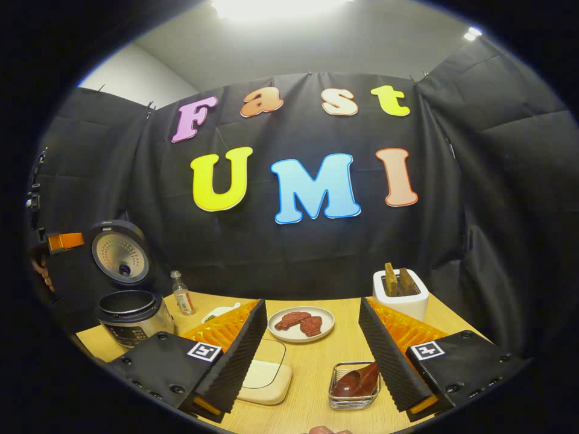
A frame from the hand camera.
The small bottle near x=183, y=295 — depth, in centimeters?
56.8
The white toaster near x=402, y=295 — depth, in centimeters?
33.4
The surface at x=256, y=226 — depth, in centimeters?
80.0
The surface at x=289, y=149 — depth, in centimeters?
80.9
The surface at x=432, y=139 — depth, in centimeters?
71.3
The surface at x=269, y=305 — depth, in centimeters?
66.1
